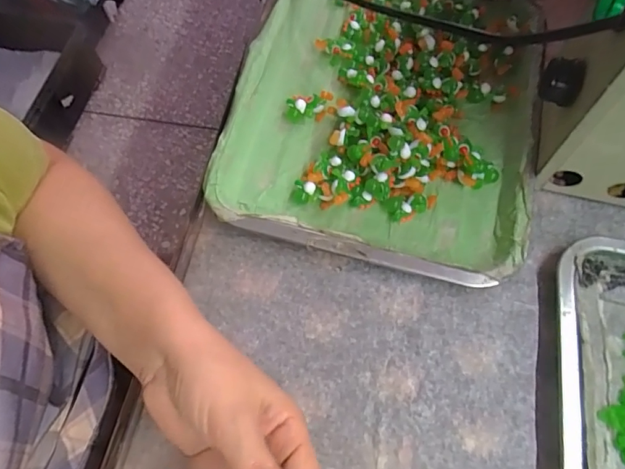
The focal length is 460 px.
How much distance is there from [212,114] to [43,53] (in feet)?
1.68

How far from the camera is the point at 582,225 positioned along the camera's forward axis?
13.87 inches

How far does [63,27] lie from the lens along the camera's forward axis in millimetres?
1306

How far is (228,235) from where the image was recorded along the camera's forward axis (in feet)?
1.17

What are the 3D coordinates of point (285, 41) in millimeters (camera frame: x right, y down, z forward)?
(-26, -182, 431)

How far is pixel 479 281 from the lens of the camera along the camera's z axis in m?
0.32

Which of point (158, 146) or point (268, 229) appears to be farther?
point (158, 146)

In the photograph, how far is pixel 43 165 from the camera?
0.33 meters

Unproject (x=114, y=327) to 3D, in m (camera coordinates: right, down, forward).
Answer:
(-0.117, 0.055, 0.284)

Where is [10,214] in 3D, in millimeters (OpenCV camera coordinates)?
(-182, -13, 288)

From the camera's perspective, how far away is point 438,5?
418mm

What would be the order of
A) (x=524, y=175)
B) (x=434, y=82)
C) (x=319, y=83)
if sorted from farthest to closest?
(x=319, y=83) > (x=434, y=82) > (x=524, y=175)

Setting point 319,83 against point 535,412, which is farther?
point 319,83

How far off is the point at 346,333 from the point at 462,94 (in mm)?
225

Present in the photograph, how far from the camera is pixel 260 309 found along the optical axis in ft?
1.09

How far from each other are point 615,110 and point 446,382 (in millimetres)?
203

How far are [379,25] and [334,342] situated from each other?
28.8 centimetres

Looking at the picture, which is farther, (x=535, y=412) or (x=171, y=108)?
(x=171, y=108)

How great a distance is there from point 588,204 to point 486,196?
0.267 ft

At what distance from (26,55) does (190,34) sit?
466 millimetres

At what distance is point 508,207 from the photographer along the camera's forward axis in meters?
0.34

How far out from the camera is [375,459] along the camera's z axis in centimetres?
29.4

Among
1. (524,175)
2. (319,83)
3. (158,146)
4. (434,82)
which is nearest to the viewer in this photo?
(524,175)
